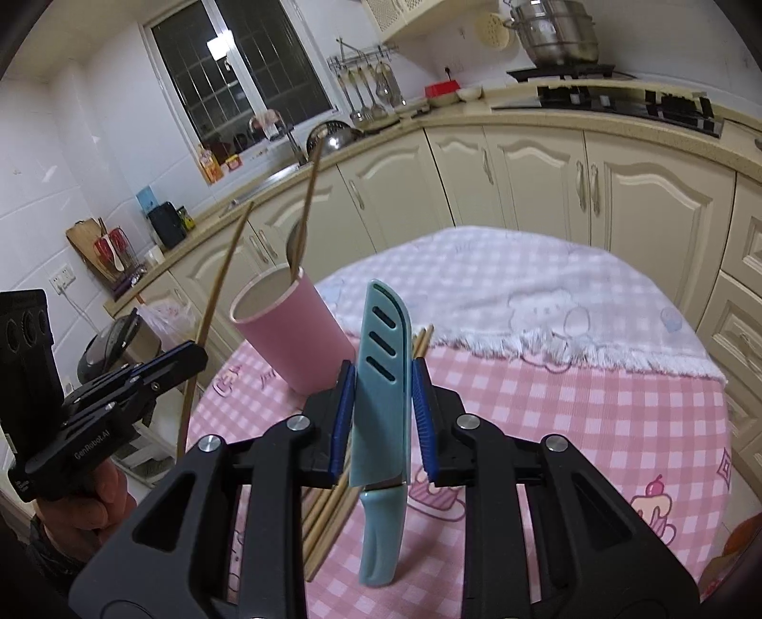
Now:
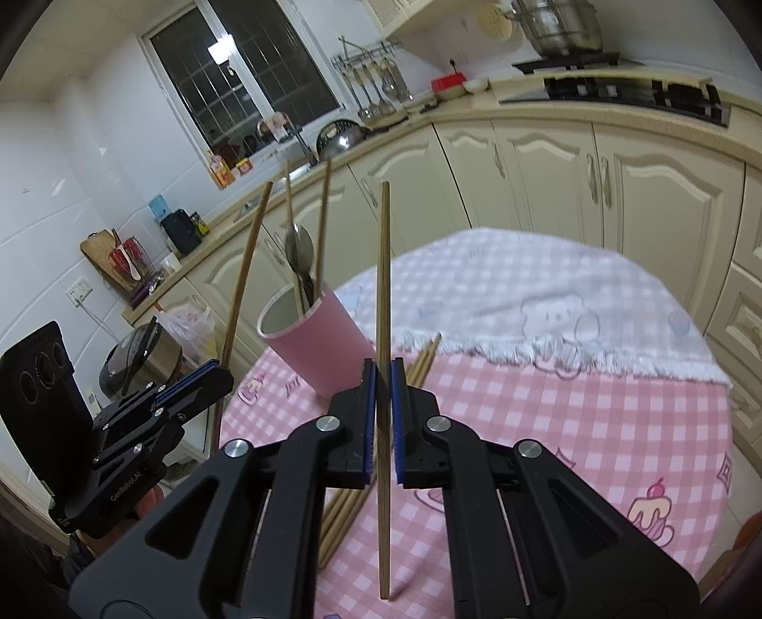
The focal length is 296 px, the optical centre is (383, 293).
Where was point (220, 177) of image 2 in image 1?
[209, 172]
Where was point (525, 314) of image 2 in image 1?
[512, 308]
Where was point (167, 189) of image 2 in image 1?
[156, 181]
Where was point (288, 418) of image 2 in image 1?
[262, 411]
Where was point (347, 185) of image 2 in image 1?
[335, 186]
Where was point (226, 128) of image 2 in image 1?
[218, 124]
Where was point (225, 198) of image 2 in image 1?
[212, 194]
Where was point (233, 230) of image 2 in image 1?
[218, 226]
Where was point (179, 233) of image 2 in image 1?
[164, 226]
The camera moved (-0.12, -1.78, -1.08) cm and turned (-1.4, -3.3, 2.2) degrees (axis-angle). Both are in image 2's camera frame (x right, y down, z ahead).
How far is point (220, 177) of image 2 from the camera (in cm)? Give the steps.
Same point in image 1: (209, 172)
Lens distortion: too large to triangulate
Depth ≈ 143.9 cm
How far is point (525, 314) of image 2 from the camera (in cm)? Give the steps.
Same point in image 1: (512, 308)
Lens distortion: too large to triangulate
Depth ≈ 26.7 cm
